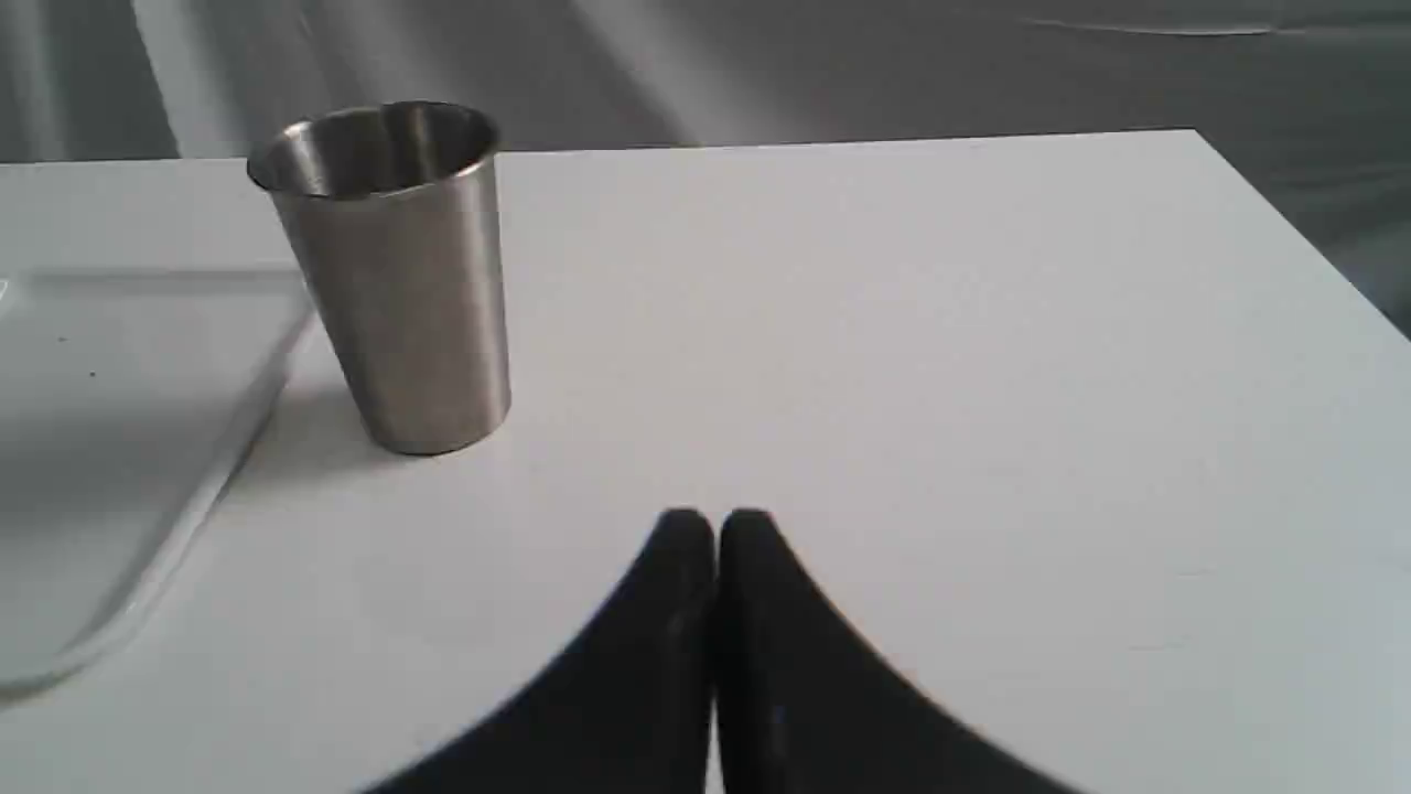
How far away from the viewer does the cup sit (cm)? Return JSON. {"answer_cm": 38.7}
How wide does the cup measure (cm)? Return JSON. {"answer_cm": 7.0}
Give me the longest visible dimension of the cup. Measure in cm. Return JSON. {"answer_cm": 13.6}
